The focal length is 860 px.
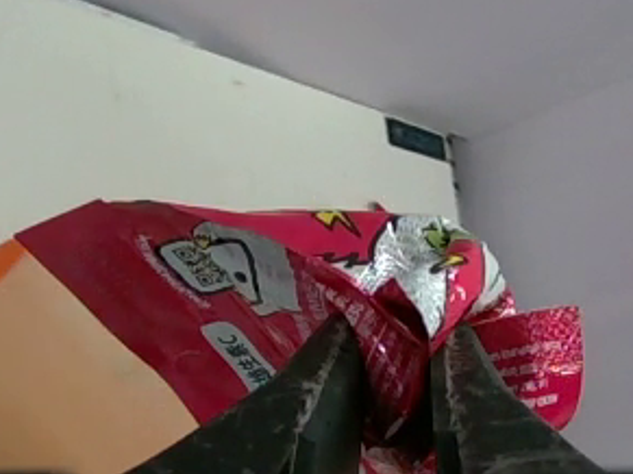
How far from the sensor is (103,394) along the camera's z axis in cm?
38.0

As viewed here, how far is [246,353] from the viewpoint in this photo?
172 millimetres

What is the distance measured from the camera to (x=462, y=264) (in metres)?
0.139

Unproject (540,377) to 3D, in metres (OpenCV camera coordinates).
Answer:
(0.037, 0.023, 0.137)

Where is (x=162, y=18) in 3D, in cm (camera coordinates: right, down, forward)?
(-12.5, -18.0, 72.6)

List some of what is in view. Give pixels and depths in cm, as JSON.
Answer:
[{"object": "pink wrapper", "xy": [318, 281], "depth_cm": 14.4}]

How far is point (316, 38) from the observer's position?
77.5cm

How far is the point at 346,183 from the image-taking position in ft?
2.805

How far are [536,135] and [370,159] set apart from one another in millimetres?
224

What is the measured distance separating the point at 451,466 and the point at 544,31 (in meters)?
0.775

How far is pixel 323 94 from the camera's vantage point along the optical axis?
2.841ft

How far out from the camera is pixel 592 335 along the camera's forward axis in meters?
0.909

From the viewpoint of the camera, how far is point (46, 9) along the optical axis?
0.661 m

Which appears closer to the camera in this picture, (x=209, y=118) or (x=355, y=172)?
(x=209, y=118)

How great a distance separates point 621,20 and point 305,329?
73.1cm

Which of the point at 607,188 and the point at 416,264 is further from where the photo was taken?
the point at 607,188

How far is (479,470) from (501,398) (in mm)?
23

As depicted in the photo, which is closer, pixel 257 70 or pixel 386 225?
pixel 386 225
